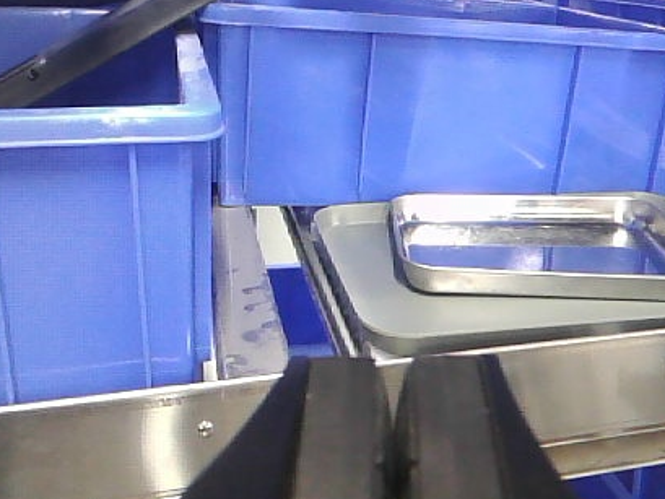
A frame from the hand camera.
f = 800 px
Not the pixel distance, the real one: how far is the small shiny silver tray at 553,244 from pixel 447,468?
62.4 cm or so.
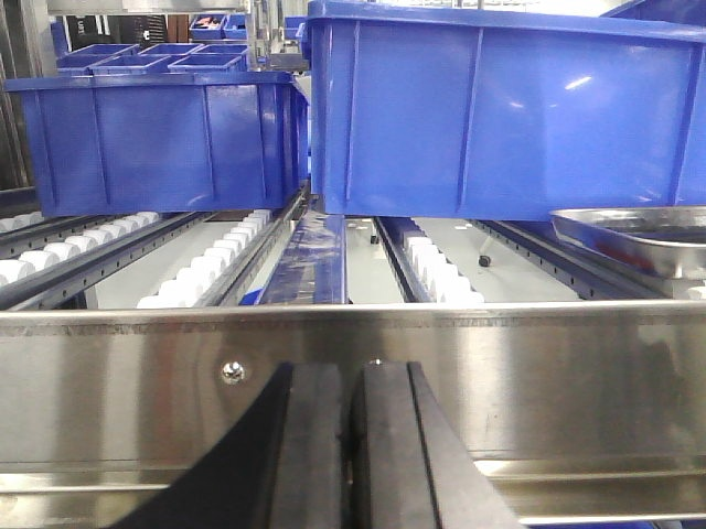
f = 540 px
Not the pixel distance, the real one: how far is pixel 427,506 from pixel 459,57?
43.0 cm or so.
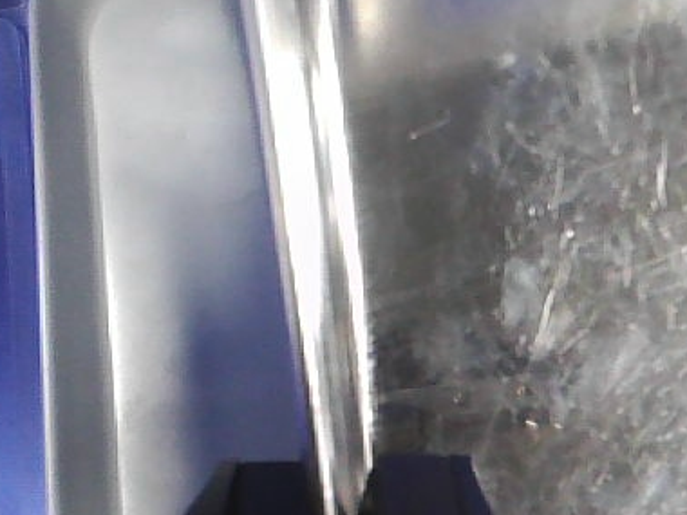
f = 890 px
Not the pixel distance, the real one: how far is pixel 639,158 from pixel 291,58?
7.1 cm or so.
